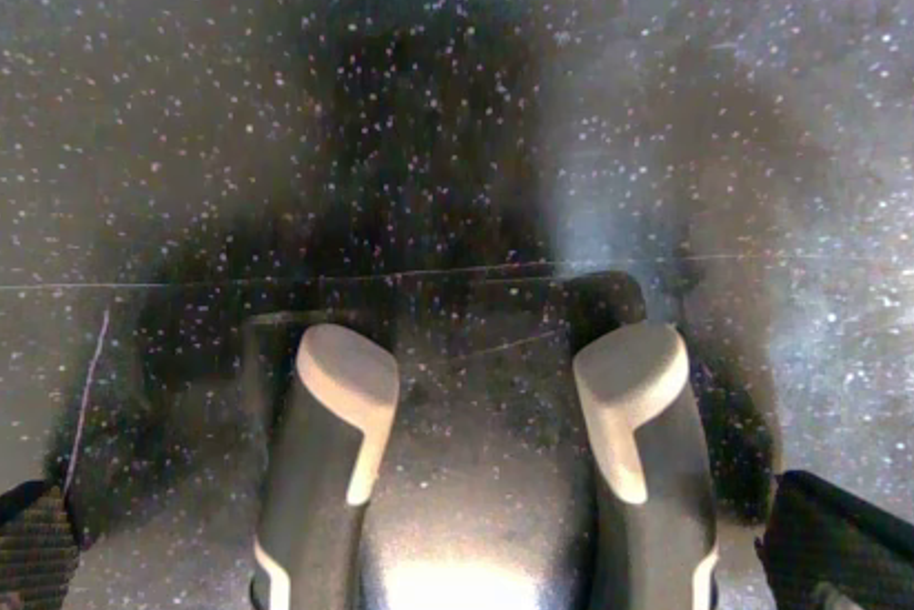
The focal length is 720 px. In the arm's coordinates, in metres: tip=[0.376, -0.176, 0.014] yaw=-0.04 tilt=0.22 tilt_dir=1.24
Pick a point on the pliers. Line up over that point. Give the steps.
Pliers: pixel (342, 440)
Where the gripper would land: (402, 524)
Gap right in the picture ≈ -0.008 m
Gap up in the picture ≈ 0.022 m
Picture right, in the arm's axes = (cos(yaw), sin(yaw)) = (cos(-0.04), sin(-0.04)) = (0.999, -0.040)
Picture up, in the arm's axes = (-sin(yaw), cos(yaw)) = (0.040, 0.999)
Move = gap right · picture right + gap up · picture up = -0.008 · (0.999, -0.040) + 0.022 · (0.040, 0.999) = (-0.007, 0.022) m
Goal = tip + move = (0.376, -0.176) + (-0.007, 0.022) = (0.369, -0.154) m
Distance to move = √((-0.007)² + 0.022²) = 0.023 m
Lined up before moving (within 0.02 m)? 0.023 ≥ 0.02, so no
